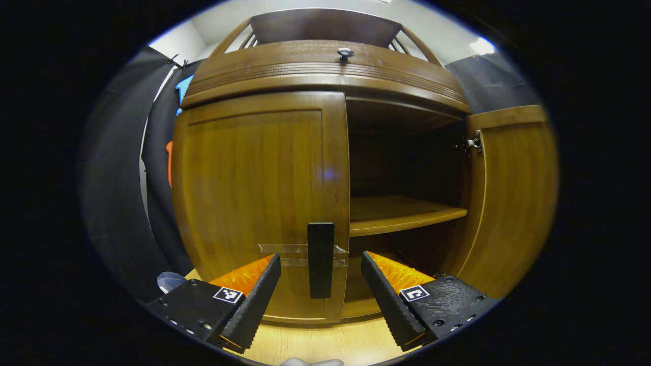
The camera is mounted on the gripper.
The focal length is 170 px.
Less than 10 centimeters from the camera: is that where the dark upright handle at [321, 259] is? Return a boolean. False
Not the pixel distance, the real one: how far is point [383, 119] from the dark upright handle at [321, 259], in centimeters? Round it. approx 31 centimeters
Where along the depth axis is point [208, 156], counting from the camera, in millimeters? 175 millimeters or so.
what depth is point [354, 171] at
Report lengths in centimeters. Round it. I'd say 50 centimeters.
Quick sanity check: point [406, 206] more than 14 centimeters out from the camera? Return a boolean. True
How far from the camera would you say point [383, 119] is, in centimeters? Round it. 29 centimeters or so.
